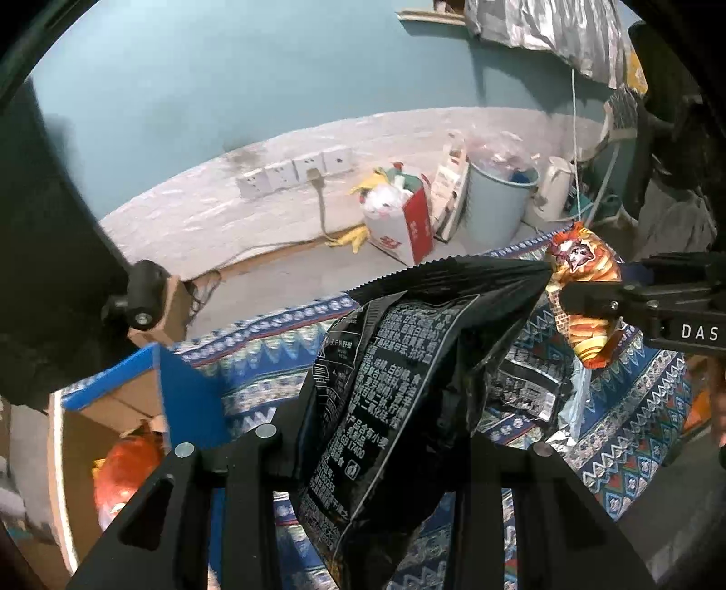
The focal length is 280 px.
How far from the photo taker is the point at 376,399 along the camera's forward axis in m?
0.07

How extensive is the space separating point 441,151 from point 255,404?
0.87m

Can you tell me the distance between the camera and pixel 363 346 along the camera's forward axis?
0.298ft

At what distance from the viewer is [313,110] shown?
0.59 metres

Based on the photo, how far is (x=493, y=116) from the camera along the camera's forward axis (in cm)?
68.6

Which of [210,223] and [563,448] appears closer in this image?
[563,448]

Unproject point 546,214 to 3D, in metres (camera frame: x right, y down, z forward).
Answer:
(0.767, -0.380, 0.923)

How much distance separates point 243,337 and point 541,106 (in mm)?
1172

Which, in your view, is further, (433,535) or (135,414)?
(135,414)

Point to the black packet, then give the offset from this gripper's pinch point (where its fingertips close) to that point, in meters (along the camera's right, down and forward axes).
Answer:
(409, 372), offset (0.012, -0.018, -0.062)

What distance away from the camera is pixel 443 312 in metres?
0.07

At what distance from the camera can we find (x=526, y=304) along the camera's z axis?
7.3 cm

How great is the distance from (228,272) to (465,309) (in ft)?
3.24

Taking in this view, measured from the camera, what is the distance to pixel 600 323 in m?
0.12

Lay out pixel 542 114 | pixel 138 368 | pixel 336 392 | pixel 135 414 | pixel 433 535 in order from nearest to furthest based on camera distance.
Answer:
pixel 336 392, pixel 433 535, pixel 138 368, pixel 135 414, pixel 542 114

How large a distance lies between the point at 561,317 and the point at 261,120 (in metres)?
0.75

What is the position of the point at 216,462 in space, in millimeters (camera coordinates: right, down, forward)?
(-43, 47, 65)

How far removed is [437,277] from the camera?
88 mm
